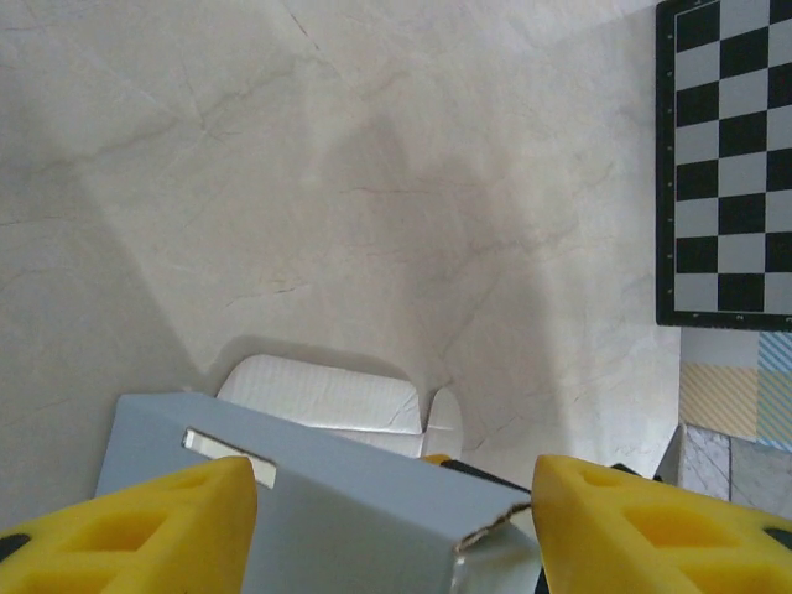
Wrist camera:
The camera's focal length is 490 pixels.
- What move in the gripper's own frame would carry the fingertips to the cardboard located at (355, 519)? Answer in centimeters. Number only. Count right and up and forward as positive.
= [-0.7, -0.9, -0.1]
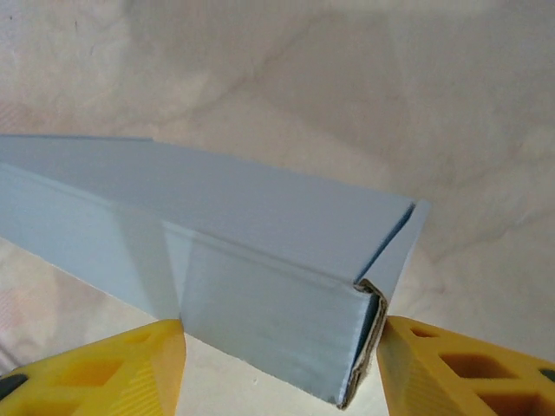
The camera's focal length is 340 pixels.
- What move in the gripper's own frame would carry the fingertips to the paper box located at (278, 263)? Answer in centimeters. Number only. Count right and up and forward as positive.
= [0.0, 2.9, -0.7]
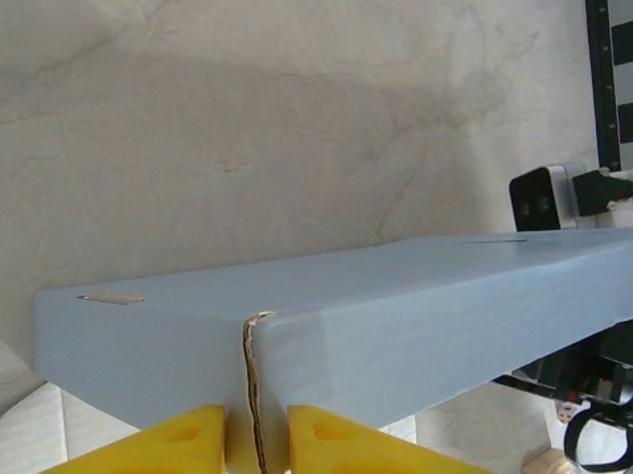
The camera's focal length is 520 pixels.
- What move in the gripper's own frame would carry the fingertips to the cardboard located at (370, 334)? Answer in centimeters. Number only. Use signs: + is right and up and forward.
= [2.3, 0.9, 1.7]
